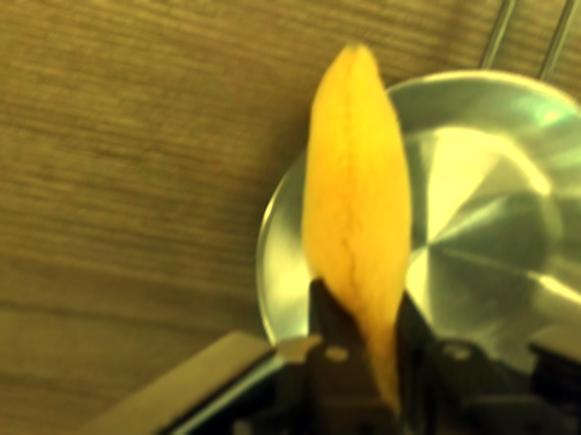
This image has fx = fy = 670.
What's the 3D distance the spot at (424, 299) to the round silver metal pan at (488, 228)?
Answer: Close to 0.04 meters.
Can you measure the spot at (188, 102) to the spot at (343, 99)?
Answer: 0.10 meters
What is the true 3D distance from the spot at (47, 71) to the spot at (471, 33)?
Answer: About 0.15 meters.
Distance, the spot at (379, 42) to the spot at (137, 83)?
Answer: That's roughly 0.09 meters.
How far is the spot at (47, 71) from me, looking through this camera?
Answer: The camera is 0.24 meters from the spot at (47, 71).
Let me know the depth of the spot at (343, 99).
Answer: About 0.16 meters from the camera.
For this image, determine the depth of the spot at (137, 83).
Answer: About 0.24 meters.
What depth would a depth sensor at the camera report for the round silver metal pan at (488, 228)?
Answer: Estimated at 0.25 meters.
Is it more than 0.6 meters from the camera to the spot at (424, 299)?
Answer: No.
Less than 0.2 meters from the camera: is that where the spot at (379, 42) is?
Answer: No.
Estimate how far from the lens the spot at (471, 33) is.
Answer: Roughly 0.24 meters from the viewpoint.
